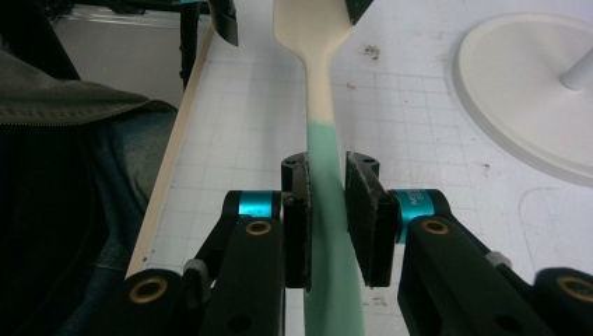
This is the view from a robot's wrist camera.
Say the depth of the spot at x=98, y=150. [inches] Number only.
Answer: 13.6
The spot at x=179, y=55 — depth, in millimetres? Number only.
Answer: 1200
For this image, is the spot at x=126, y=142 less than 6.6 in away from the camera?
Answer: no
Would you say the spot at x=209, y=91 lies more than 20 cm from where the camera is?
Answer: yes
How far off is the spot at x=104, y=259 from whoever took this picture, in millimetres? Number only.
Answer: 285
